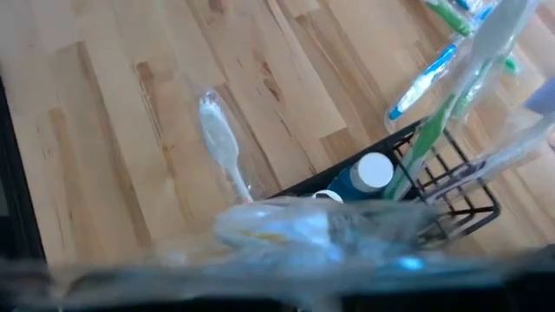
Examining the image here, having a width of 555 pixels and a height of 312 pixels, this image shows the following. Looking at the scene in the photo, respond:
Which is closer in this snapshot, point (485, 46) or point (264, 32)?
point (485, 46)

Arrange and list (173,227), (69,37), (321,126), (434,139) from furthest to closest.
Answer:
(69,37), (321,126), (173,227), (434,139)

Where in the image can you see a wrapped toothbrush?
(286,227)

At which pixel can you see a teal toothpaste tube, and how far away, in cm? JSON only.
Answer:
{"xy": [362, 177], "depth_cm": 17.1}

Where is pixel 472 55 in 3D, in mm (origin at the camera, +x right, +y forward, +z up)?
(97, 143, 51)

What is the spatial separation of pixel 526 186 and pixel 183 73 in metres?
0.369

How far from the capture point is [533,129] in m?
0.141

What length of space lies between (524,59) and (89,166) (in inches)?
18.76

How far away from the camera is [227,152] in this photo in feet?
0.923

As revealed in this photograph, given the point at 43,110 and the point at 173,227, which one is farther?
the point at 43,110

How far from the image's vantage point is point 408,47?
31.3cm

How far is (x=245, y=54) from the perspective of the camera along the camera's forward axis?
0.311 m

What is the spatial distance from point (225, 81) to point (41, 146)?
7.85 inches

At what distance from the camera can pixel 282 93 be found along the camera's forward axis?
0.299 meters

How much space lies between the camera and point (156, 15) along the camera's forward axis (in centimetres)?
32.4

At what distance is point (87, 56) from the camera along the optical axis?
31.0cm

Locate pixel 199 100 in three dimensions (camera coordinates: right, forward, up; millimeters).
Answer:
(-88, 297, 58)

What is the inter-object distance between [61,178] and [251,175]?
18.9cm

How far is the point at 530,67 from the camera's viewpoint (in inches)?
12.00
